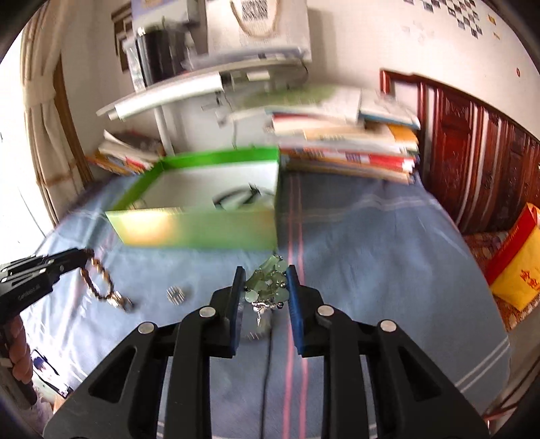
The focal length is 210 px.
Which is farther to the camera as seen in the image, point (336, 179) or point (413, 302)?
point (336, 179)

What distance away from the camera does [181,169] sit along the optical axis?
428 mm

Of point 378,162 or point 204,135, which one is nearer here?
point 378,162

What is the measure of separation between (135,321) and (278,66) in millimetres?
423

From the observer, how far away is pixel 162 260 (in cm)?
28.0

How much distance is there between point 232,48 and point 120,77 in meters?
0.48

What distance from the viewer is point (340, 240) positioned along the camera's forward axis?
26.5 cm

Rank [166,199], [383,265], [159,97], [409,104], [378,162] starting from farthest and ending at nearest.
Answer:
1. [409,104]
2. [166,199]
3. [378,162]
4. [159,97]
5. [383,265]

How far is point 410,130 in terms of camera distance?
33.0 centimetres

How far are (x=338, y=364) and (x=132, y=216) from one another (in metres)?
0.31

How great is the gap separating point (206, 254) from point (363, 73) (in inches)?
24.39

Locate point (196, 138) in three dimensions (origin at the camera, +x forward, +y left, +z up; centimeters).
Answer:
(63.4, 23.5, 27.2)

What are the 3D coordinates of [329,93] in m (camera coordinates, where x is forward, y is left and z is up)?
(0.345, -0.123, 0.250)

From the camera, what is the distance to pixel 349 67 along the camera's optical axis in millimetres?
441

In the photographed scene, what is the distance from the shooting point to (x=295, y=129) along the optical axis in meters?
0.35

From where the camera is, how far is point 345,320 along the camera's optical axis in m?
0.07

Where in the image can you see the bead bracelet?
(98, 279)

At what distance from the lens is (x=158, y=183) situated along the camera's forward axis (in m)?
0.41
